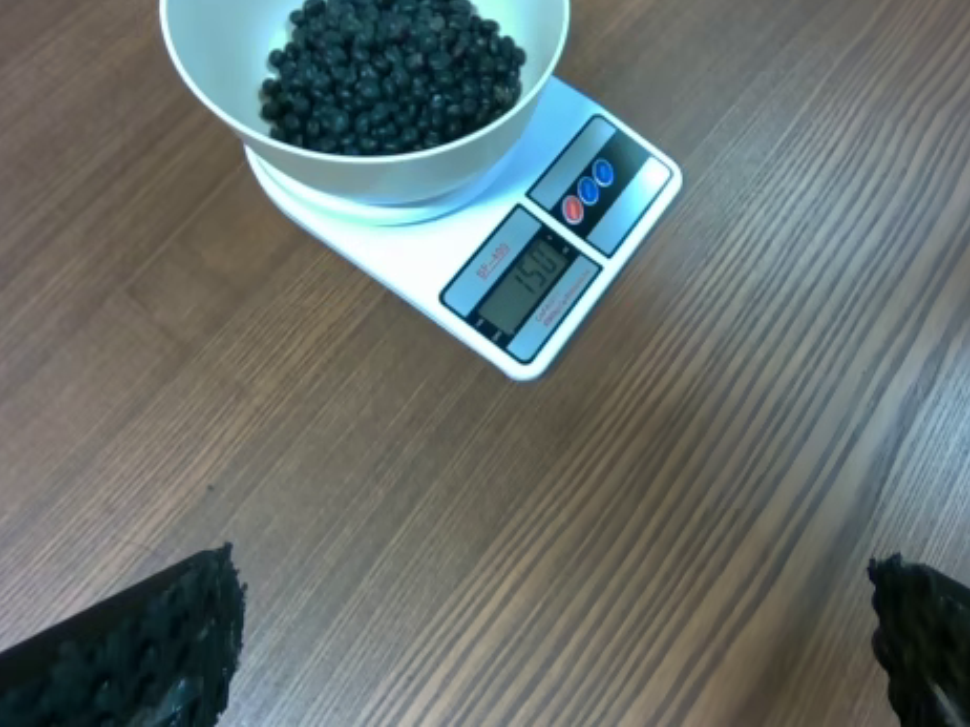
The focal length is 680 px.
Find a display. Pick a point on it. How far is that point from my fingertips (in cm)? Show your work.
Where the fingertips would meet: at (567, 593), depth: about 9.5 cm
Display: at (532, 278), depth: about 34.1 cm
Forward = object depth - fingertip depth = 34.1 - 9.5 = 24.6 cm
Right of the fingertips: about -2.0 cm
Down from the fingertips: about -7.0 cm
Distance = sqrt(forward^2 + right^2 + down^2) = sqrt(24.6^2 + (-2.0)^2 + (-7.0)^2) = 25.7 cm
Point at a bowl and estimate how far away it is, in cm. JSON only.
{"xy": [227, 9], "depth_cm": 30.7}
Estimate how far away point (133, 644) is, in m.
0.073
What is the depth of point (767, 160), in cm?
40.2
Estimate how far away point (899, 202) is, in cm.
40.3
